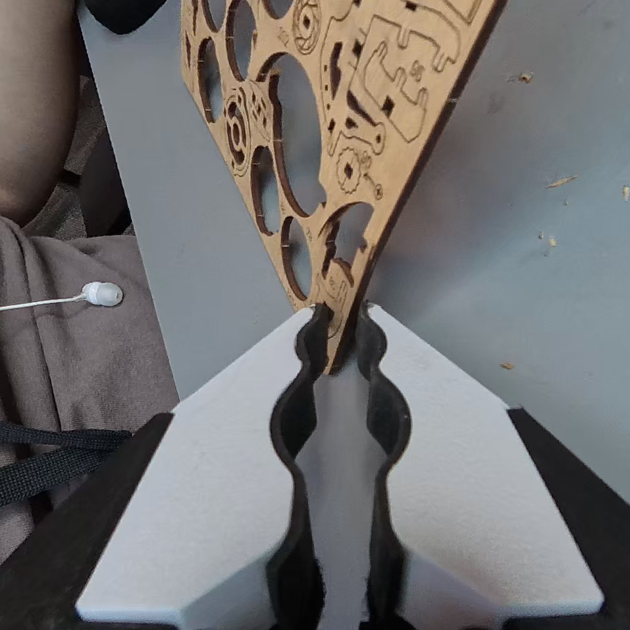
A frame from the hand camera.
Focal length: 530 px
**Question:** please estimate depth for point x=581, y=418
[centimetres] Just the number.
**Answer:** 11.7

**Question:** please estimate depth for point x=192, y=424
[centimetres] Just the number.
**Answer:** 9.3

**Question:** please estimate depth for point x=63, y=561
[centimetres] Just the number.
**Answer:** 6.9

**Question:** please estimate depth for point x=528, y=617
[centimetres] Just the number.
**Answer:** 5.9

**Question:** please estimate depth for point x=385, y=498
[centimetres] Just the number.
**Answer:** 7.6

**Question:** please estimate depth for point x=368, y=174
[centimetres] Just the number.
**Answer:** 11.6

